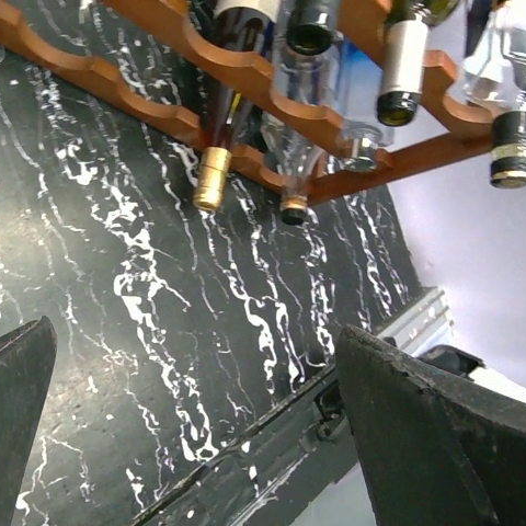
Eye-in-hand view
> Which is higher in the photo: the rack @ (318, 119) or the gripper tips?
the rack @ (318, 119)
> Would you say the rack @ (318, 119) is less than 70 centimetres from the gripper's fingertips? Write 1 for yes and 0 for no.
1
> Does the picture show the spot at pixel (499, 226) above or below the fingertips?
above
